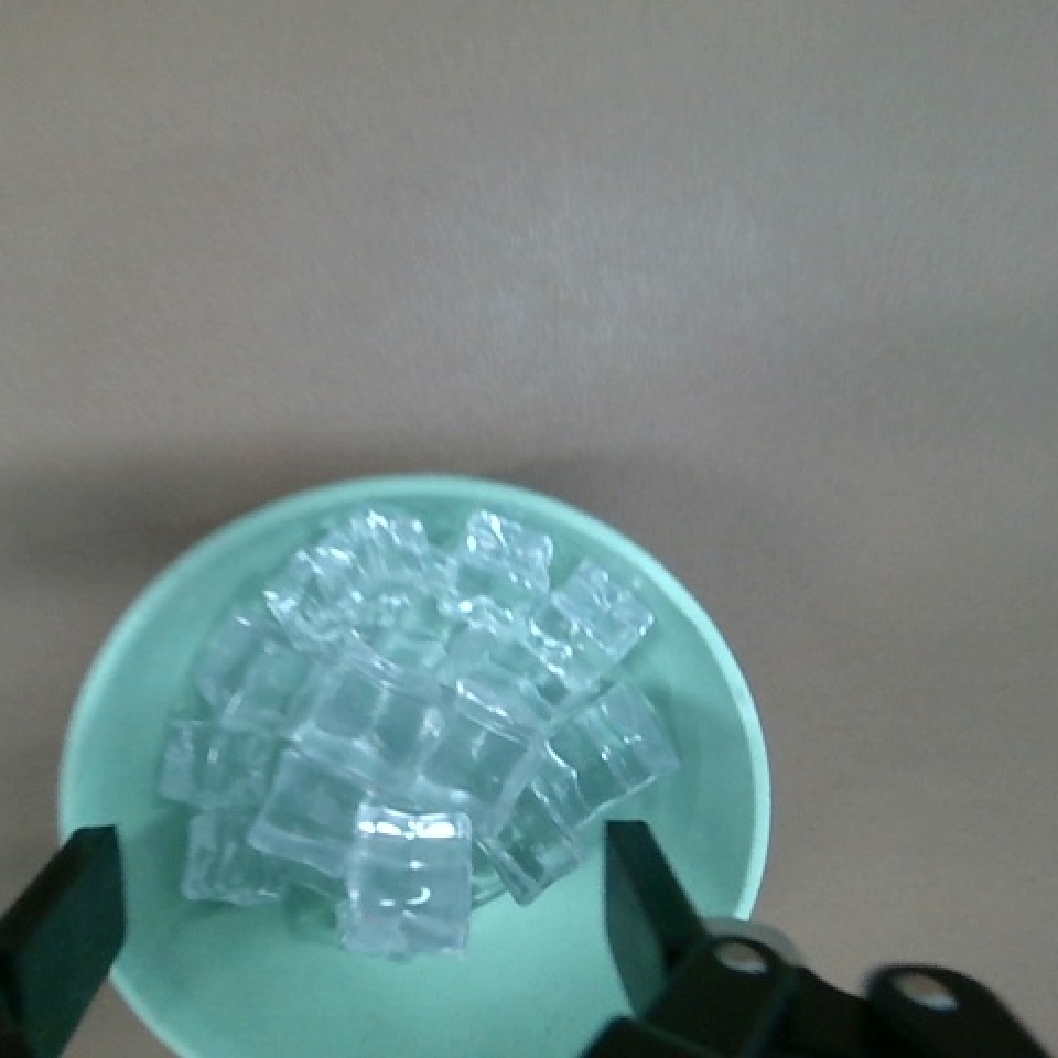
What's the grasp width for the ice @ column 406, row 904? Answer in inches. Tell me briefly.
1.1in wide.
Work out how far the bowl @ column 225, row 981 is from the ice @ column 406, row 904. Answer in inches. Tell me briefly.
They're about 1.6in apart.
